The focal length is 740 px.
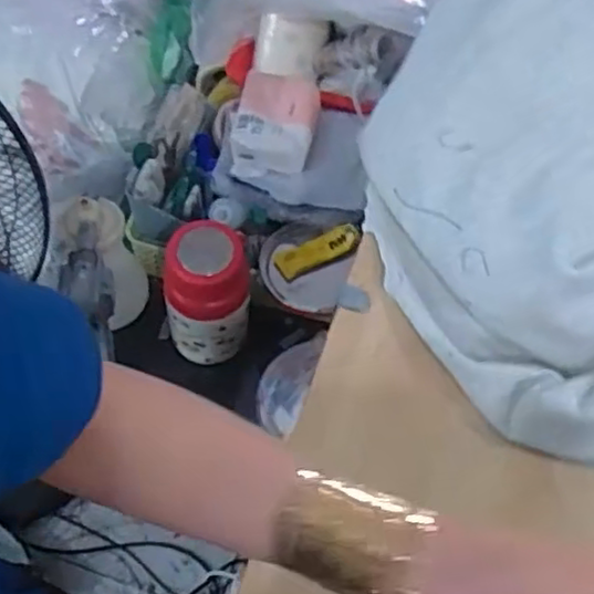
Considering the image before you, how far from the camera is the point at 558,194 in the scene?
1.813 ft

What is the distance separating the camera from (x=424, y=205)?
0.60 metres

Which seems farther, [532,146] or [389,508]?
[532,146]

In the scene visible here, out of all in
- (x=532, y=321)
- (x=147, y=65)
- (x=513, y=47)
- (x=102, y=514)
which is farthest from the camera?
(x=147, y=65)

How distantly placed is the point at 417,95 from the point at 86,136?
0.83m

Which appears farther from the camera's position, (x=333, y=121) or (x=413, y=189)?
(x=333, y=121)

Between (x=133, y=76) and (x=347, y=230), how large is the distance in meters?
0.67

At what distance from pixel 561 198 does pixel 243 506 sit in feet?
1.11

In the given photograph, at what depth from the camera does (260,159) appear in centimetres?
92.7

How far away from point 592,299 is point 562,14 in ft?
0.78

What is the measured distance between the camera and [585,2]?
605 mm

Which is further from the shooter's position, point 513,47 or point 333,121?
point 333,121

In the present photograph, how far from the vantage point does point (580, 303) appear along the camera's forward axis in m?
0.51

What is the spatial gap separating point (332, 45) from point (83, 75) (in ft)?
1.86

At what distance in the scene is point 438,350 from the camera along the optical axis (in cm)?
55.6

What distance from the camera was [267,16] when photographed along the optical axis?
1.02 meters

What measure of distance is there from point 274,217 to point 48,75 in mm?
629

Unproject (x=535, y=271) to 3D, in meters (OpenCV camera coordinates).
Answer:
(0.164, -0.017, 0.522)

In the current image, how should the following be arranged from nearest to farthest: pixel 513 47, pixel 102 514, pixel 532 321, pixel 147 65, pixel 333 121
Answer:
pixel 532 321
pixel 513 47
pixel 333 121
pixel 102 514
pixel 147 65

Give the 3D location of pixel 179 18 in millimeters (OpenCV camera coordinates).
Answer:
(-219, -516, 1403)

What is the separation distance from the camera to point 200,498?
354 mm

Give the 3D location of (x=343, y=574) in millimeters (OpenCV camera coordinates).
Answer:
(21, 124, 325)

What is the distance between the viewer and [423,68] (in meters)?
0.65
